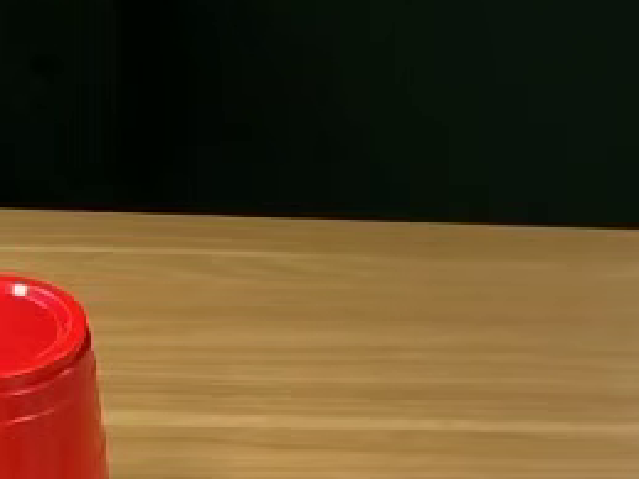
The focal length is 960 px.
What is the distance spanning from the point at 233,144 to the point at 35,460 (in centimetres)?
53.4

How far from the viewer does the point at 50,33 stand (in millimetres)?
621

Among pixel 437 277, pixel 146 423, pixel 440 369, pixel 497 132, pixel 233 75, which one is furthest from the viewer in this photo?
pixel 497 132

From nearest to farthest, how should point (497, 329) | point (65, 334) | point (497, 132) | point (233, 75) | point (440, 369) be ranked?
point (65, 334), point (440, 369), point (497, 329), point (233, 75), point (497, 132)

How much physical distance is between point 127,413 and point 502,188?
0.489 metres

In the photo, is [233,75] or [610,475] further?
[233,75]

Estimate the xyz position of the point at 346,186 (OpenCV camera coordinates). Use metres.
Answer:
(0.020, -0.044, 0.810)

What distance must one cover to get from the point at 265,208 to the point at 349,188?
7.1 centimetres

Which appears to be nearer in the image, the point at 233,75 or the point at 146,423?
the point at 146,423

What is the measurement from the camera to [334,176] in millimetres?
803

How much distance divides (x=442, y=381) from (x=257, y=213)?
1.125 feet

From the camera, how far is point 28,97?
63.6 cm

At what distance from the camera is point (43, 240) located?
0.576 metres

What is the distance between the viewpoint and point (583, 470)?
0.442m

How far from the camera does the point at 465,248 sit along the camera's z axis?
0.641m

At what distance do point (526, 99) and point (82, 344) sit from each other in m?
0.607

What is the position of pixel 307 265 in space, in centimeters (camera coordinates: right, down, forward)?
(-0.9, 1.5, 58.9)

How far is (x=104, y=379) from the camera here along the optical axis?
44.9 centimetres

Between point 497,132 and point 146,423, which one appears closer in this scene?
point 146,423

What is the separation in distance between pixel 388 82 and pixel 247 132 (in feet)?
0.383

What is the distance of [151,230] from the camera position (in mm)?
607

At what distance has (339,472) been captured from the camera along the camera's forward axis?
414 millimetres

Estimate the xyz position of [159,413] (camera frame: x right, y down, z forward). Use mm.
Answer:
(-72, 79, 430)
